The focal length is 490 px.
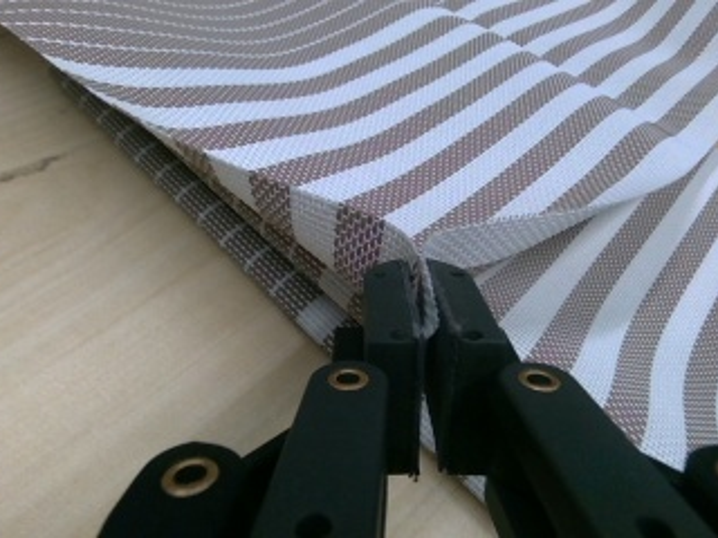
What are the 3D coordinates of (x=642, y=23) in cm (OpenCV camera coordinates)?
(18.5, -16.1, 31.2)

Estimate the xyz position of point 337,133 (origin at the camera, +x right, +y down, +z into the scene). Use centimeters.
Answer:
(-0.9, -5.6, 20.2)

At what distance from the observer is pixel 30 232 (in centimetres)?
16.8

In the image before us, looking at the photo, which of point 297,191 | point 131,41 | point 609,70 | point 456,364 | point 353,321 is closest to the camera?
point 456,364

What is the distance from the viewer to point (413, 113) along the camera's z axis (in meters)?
0.219

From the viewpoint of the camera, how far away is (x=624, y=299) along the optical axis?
181 mm

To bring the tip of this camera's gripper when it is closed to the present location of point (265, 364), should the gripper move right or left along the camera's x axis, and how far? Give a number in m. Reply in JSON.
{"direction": "left", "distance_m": 0.042}

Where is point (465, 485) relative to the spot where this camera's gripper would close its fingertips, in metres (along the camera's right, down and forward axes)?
(0.019, 0.056, 0.028)

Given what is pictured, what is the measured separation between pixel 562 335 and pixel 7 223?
0.195 meters

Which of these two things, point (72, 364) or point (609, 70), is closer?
point (72, 364)

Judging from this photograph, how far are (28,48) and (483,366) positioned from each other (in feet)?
0.799

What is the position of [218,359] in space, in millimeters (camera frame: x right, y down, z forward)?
(-44, 28, 154)

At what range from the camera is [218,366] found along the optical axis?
15.3 cm

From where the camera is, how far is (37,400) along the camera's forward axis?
0.141 m

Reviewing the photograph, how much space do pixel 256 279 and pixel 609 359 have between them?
0.405ft

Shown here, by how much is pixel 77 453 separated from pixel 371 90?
181 millimetres

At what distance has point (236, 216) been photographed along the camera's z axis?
0.169 meters

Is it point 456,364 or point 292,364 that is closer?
point 456,364

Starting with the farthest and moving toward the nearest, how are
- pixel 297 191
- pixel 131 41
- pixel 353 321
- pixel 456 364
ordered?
pixel 131 41 → pixel 353 321 → pixel 297 191 → pixel 456 364

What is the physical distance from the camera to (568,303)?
174 millimetres

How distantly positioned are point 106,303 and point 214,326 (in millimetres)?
35

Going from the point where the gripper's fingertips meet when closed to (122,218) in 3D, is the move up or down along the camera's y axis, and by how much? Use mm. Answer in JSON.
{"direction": "up", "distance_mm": 26}

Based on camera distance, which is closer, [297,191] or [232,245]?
[297,191]

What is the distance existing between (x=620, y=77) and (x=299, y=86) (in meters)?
0.185

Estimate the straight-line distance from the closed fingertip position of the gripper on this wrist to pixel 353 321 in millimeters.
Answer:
41

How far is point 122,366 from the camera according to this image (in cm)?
14.9

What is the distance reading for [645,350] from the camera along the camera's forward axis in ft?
0.563
